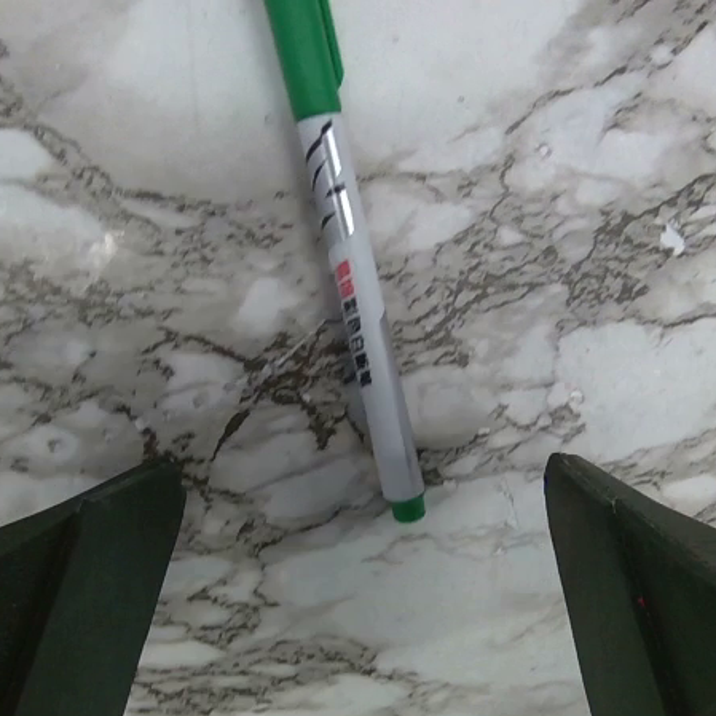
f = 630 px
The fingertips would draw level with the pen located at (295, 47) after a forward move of 5.5 cm.
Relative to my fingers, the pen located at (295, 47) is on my left.
